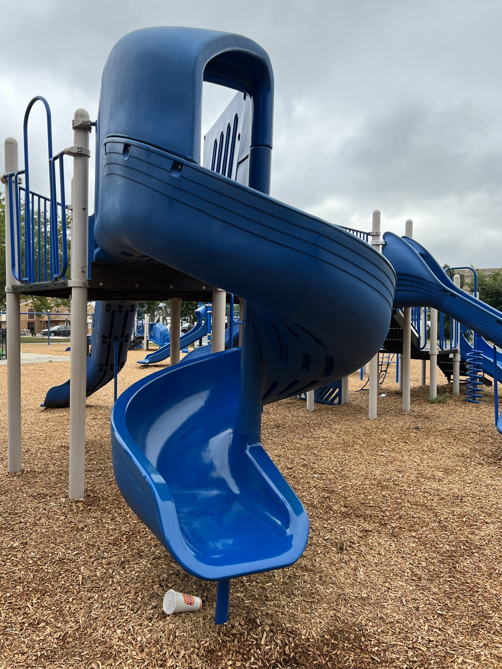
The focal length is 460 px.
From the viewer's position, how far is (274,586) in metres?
2.84

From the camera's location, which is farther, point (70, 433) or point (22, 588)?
point (70, 433)

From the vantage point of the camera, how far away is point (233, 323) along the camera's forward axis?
12.5m

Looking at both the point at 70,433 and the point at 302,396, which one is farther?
the point at 302,396

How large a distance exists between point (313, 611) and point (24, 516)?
251 centimetres

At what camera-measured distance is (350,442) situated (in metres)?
6.46

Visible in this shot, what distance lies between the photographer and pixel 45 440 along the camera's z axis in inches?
245

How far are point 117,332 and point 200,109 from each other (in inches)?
187

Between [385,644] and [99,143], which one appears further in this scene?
[99,143]

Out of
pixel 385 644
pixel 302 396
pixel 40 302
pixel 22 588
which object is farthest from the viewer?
pixel 40 302

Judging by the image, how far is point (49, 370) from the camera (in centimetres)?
1532

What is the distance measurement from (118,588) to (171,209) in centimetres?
224

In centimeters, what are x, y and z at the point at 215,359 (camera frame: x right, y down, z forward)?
(-32, 22, 416)

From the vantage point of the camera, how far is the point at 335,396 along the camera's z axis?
9.61 metres

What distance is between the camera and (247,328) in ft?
10.8

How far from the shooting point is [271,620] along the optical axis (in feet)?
8.14

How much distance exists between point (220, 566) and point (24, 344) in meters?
33.9

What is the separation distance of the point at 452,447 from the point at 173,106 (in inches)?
223

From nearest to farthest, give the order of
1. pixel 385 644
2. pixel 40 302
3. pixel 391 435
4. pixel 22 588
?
pixel 385 644
pixel 22 588
pixel 391 435
pixel 40 302

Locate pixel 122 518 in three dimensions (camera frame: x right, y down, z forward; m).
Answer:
(-1.06, 1.51, 3.79)

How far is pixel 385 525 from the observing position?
12.4 feet

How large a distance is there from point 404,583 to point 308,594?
2.12 feet

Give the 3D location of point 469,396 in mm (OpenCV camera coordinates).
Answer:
(4803, 1367, 10164)
